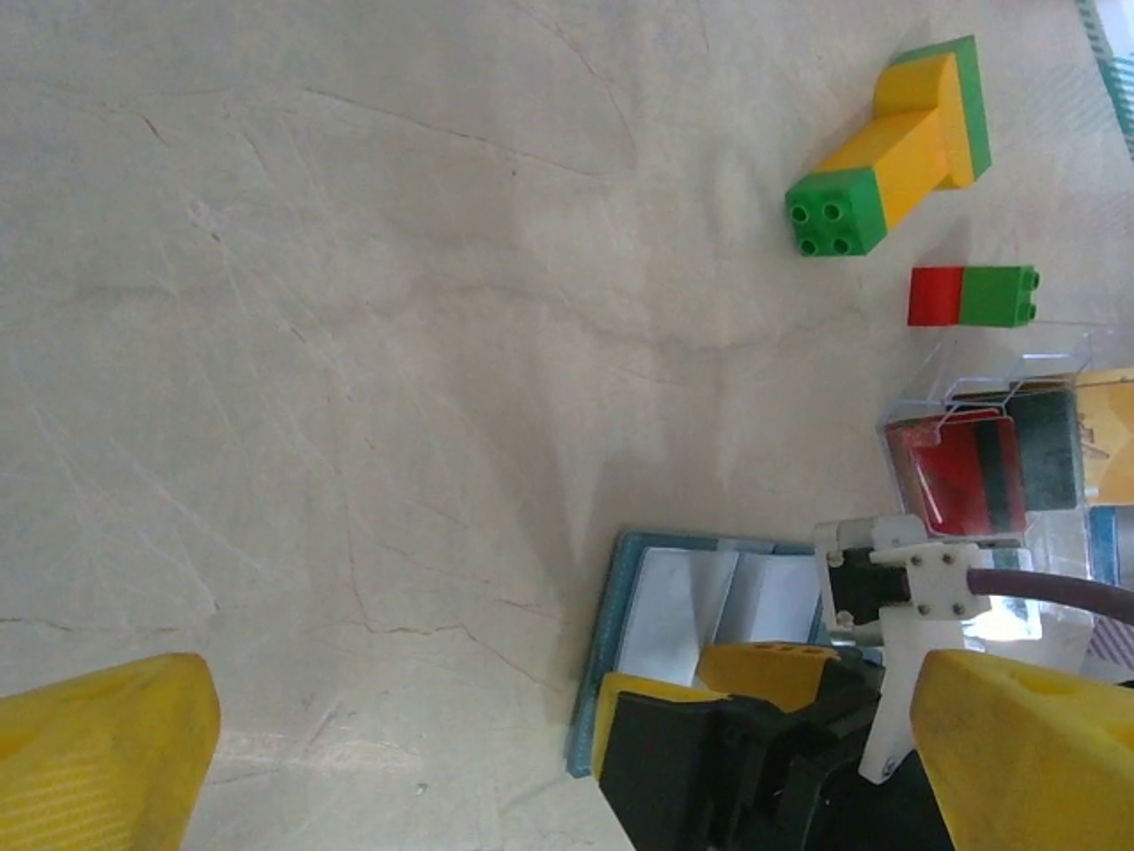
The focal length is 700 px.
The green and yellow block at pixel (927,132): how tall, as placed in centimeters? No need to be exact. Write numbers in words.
three centimetres
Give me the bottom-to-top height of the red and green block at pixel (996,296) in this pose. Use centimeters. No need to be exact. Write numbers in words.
five centimetres
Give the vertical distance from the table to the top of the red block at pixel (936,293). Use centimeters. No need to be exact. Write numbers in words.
two centimetres
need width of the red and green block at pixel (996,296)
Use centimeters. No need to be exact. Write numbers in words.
three centimetres
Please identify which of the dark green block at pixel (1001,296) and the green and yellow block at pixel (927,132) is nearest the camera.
the green and yellow block
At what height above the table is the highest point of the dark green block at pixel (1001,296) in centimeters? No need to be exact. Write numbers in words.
five centimetres
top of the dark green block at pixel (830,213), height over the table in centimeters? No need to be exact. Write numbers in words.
three centimetres
